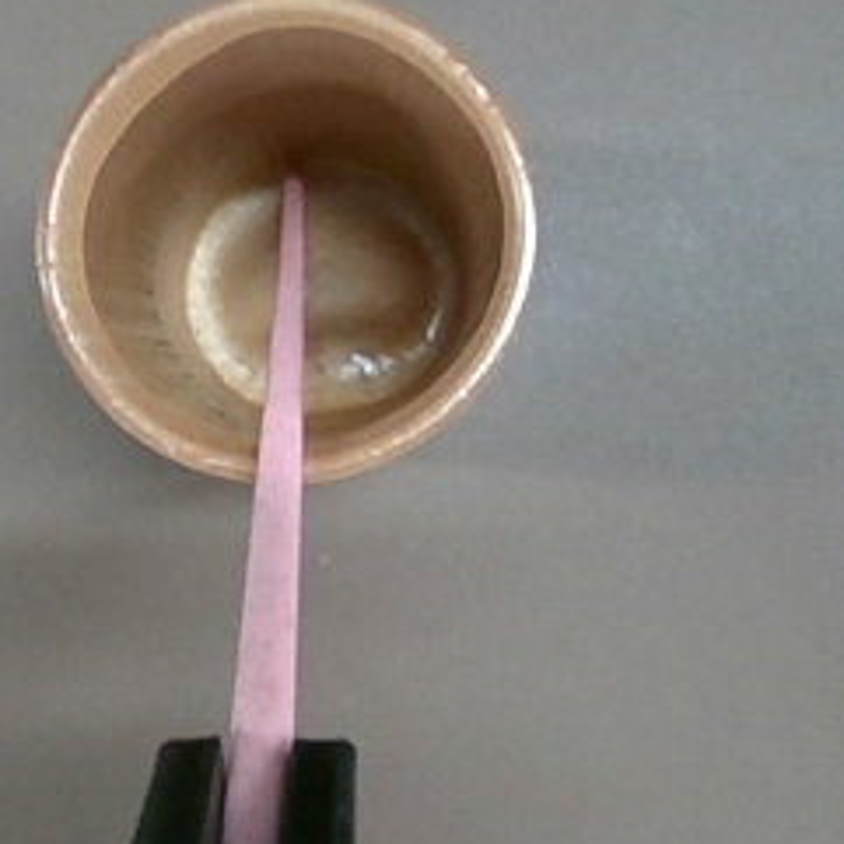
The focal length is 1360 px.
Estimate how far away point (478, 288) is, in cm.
25.1
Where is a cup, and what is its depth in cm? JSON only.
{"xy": [260, 89], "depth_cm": 25.2}
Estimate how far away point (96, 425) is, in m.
0.345
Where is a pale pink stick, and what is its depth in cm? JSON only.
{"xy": [260, 723], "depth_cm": 15.9}
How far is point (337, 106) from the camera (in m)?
0.265
